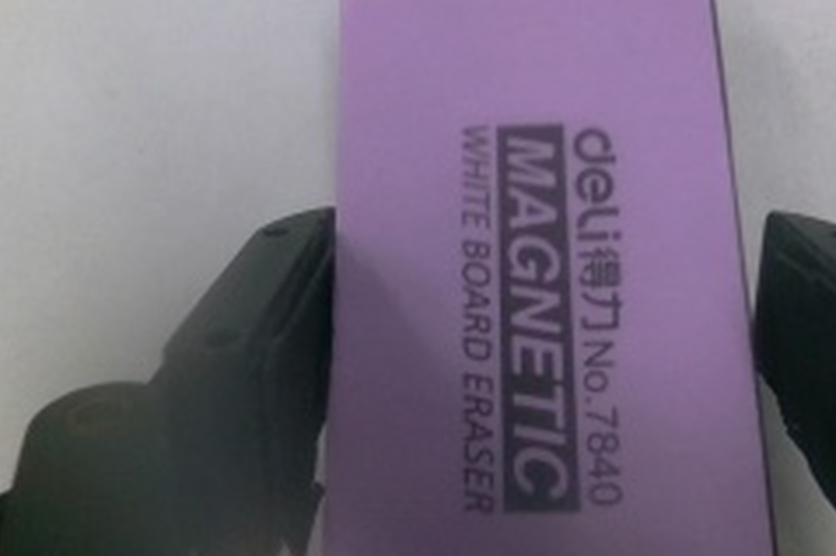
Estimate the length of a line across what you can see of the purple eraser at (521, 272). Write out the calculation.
Actual span ~ 4.2 cm
Opposite edges: (337, 272), (743, 272)
Span in the image = 743 - 337 = 406 px
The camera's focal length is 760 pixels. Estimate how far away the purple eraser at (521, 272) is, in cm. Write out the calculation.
Depth = focal length * actual span / span in the image = 760 * 4.2 / 406 = 7.9 cm
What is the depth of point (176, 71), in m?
0.135
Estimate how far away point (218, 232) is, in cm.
12.6
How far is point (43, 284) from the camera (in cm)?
12.5
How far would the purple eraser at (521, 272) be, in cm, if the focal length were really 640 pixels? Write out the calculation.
Depth = focal length * actual span / span in the image = 640 * 4.2 / 406 = 6.6 cm
